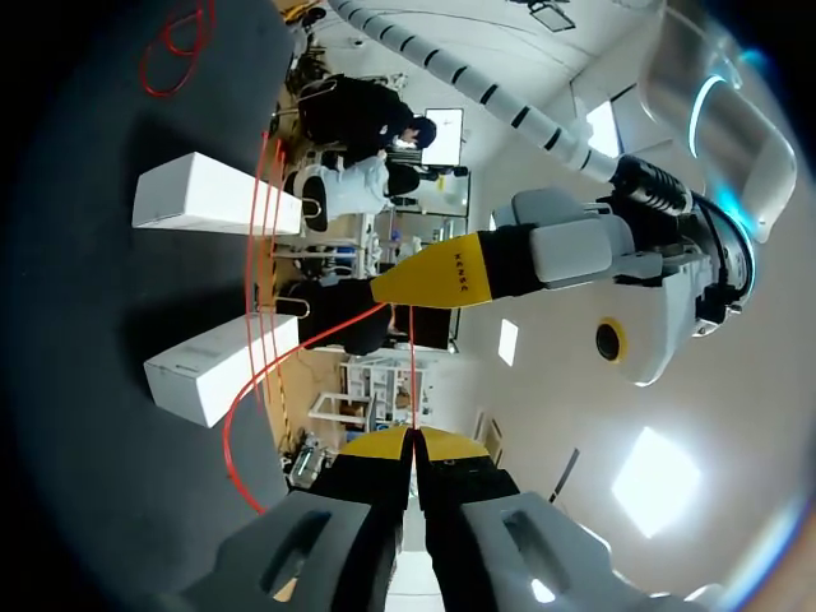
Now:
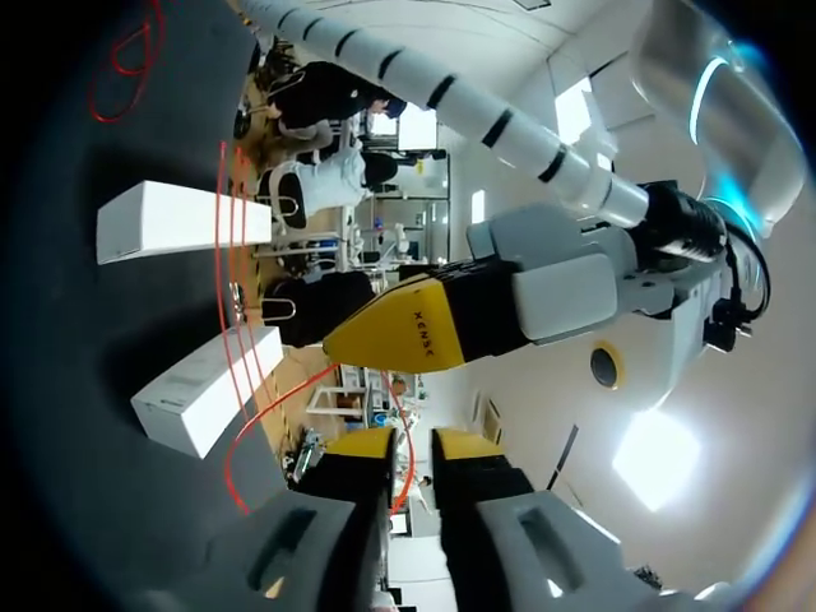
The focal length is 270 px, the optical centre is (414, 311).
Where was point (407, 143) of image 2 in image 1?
[430, 158]
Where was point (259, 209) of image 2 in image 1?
[291, 201]
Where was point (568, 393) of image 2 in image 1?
[571, 416]
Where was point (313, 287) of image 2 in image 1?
[328, 290]
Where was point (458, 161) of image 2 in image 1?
[478, 179]
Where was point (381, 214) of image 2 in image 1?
[400, 227]
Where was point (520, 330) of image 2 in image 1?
[535, 275]
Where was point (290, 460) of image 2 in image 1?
[287, 461]
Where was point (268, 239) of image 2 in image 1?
[296, 231]
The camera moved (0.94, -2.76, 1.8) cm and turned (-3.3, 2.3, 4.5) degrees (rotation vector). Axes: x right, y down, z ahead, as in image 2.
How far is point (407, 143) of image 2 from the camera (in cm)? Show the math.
Match in image 1: (430, 158)
Lens distortion: too large to triangulate
Depth ≈ 204.1 cm
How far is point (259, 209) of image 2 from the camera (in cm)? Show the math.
Match in image 1: (291, 201)
Lens distortion: too large to triangulate
Depth ≈ 34.3 cm
